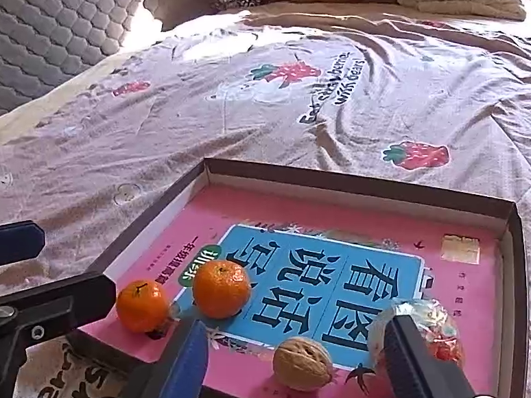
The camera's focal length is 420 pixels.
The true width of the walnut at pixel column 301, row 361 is 3.4 cm.
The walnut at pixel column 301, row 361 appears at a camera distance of 22.5 cm.
